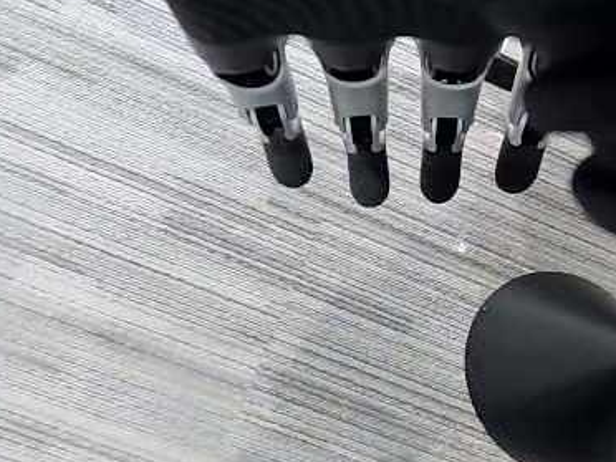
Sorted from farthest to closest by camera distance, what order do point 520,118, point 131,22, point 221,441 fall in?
point 131,22 > point 221,441 > point 520,118

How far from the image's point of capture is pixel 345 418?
0.496 meters

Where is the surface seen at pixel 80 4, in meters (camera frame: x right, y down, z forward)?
(-0.240, -0.243, 0.627)

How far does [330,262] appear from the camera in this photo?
0.549 metres

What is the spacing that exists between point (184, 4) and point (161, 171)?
50.4 centimetres

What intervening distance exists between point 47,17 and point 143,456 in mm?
467

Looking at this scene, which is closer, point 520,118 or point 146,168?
point 520,118

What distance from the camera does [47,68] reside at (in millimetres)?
604

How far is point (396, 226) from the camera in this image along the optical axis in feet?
1.851

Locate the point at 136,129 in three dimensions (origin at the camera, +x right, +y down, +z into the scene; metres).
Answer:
(-0.174, -0.103, 0.585)

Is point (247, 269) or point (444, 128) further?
point (247, 269)

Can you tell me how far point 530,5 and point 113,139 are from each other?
571mm

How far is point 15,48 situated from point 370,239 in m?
0.418

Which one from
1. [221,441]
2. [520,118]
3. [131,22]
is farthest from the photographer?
[131,22]

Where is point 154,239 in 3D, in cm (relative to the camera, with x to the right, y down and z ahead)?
(-14.9, 1.0, 55.0)

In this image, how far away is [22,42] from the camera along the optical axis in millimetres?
614

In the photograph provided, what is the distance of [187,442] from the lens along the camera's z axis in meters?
0.487

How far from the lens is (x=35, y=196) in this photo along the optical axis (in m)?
0.563

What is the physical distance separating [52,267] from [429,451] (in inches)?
15.92

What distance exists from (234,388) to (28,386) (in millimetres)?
177

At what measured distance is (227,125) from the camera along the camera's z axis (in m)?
0.591

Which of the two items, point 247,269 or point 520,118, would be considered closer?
point 520,118

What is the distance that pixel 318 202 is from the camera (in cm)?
56.9
